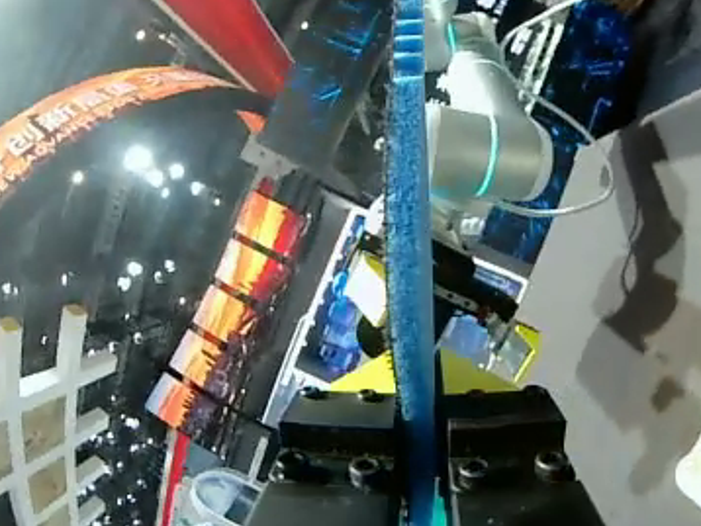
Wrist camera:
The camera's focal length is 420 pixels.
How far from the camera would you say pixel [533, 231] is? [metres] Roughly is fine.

approximately 2.4 metres

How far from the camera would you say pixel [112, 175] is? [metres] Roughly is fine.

approximately 4.0 metres

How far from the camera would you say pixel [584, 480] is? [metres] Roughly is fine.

approximately 0.4 metres

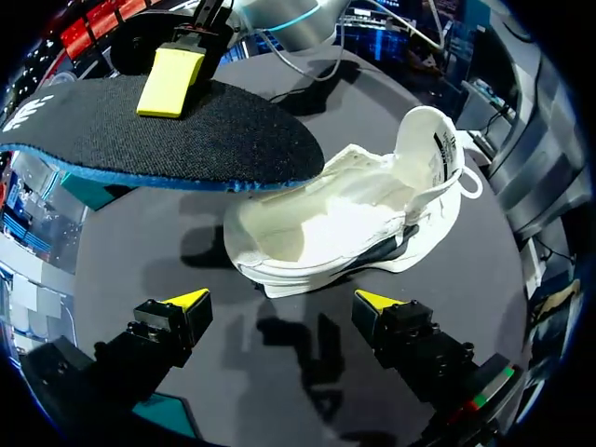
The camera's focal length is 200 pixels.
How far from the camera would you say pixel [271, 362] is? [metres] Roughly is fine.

approximately 0.2 metres

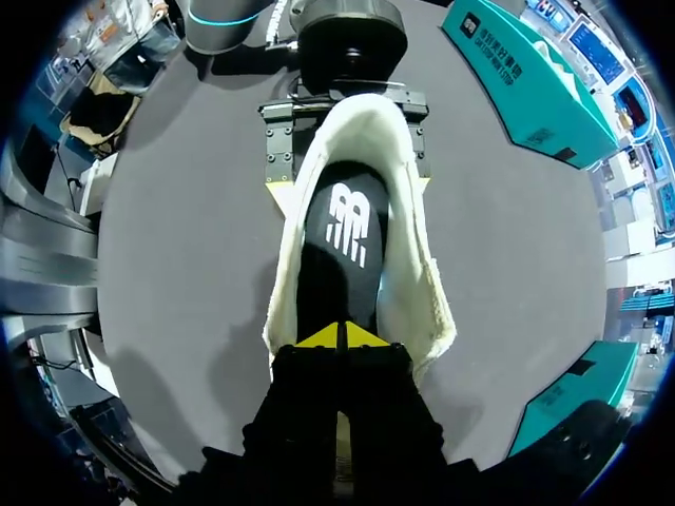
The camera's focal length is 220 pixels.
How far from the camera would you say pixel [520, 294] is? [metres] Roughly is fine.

approximately 0.2 metres

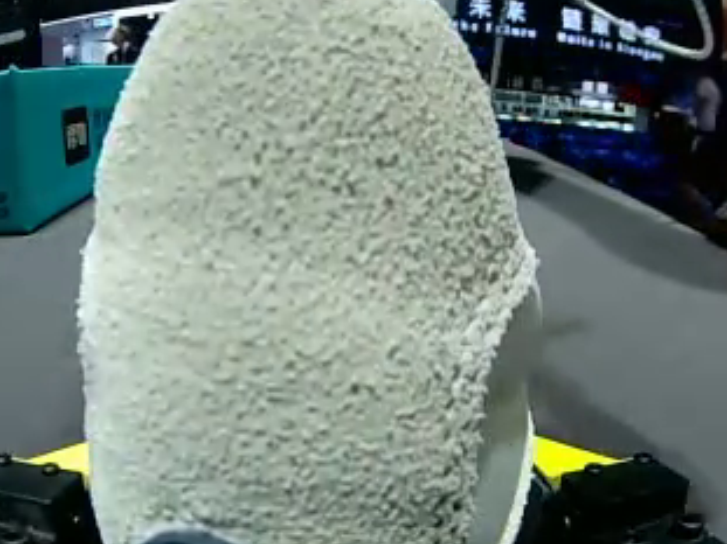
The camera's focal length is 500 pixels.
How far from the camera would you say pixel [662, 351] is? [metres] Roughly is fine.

approximately 0.2 metres

